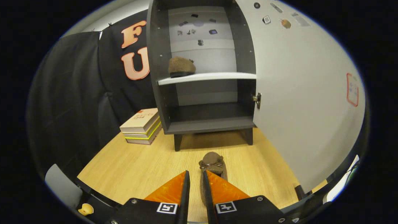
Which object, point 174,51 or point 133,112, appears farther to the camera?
point 133,112

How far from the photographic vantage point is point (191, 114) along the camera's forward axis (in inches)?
20.78

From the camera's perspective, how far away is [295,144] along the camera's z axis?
0.177m

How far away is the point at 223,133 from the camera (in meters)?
0.569

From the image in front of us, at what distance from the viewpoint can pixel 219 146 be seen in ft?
1.554

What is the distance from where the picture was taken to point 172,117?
0.499 meters

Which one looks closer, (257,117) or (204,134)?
(257,117)

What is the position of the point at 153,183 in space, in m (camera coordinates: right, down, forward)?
(-0.147, 0.257, 0.293)

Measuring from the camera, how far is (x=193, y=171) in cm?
34.3

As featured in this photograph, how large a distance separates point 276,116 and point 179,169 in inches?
14.00

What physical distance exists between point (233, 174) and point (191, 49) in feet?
2.184

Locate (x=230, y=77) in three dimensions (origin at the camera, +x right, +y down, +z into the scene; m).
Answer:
(0.095, -0.121, 0.345)

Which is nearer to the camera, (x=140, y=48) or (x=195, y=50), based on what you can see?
(x=195, y=50)

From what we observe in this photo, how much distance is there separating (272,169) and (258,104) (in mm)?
265

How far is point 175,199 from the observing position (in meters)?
0.067

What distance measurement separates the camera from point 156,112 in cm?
64.8

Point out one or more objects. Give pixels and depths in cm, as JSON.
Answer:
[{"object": "dark grey shoe cabinet", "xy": [163, 61], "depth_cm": 41.9}]

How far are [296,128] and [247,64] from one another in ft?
1.241
